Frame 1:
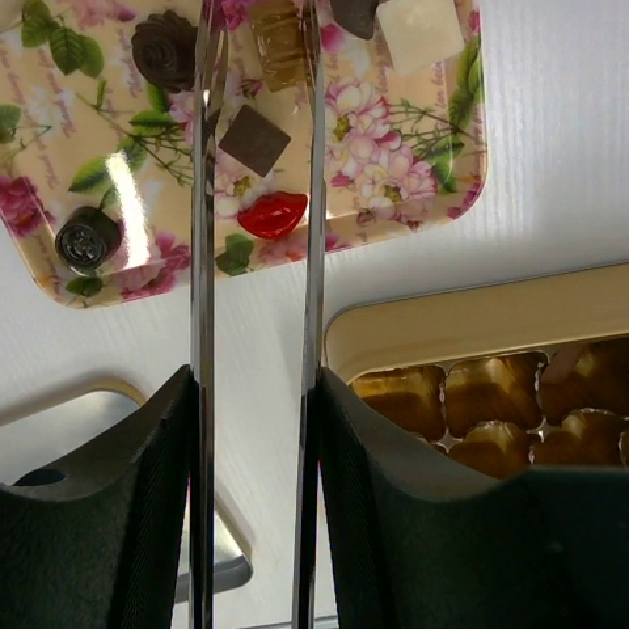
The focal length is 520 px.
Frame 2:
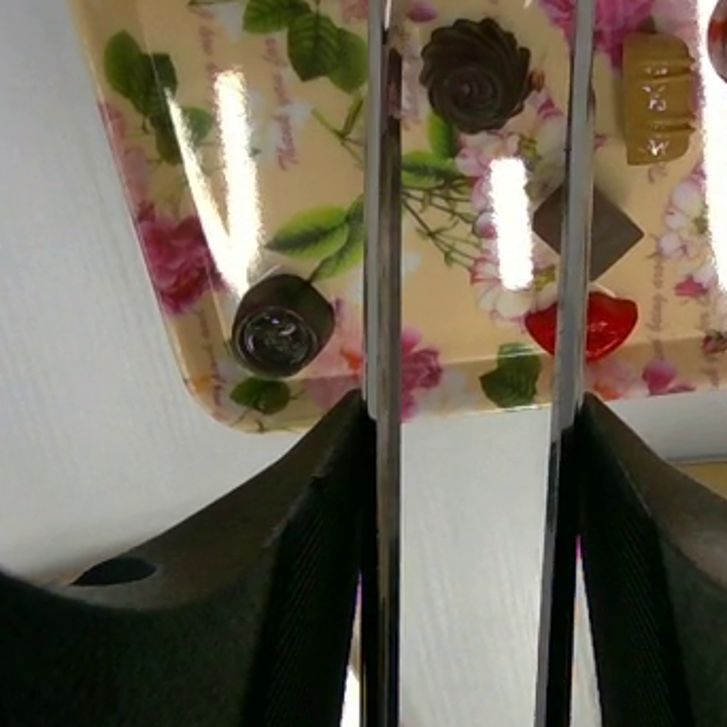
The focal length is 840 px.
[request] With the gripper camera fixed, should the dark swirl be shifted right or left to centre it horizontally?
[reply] left
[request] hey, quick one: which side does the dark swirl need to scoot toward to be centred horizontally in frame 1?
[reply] right
